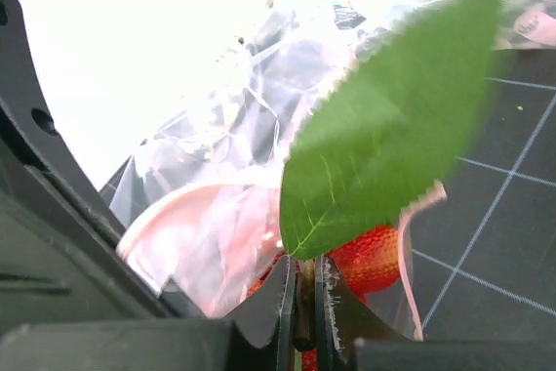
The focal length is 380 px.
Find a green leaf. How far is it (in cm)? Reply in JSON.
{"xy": [391, 131], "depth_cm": 8.8}
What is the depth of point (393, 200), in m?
0.101
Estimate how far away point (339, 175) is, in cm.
10.0
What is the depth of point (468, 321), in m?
0.299
